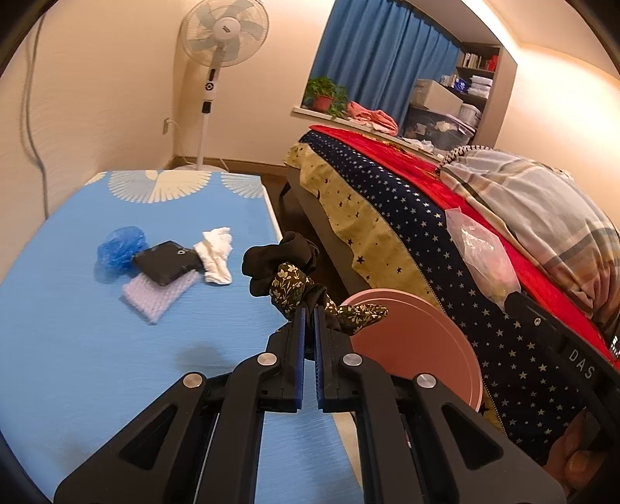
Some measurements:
**Please give distance of the spot at x=144, y=97 from the spot at x=507, y=274. Measure in cm.**
107.5 cm

**Please give distance of the spot at x=110, y=214 from the spot at x=470, y=211. Measure in cm.**
69.6 cm

**Please give distance of the spot at x=111, y=223 from the spot at x=218, y=182. Measure in cm.**
26.7 cm

**Say the depth of the spot at x=129, y=333. Measure in cm.**
18.4 cm

**How far is the spot at x=507, y=274 from me, looking through this camera? Measure in cm.**
13.9 cm

**How much distance separates the camera from the spot at x=144, y=97? Measure in cm.**
58.5 cm

**Tell me the distance from the viewpoint to the spot at x=470, y=211. Measure in cm.**
40.5 cm

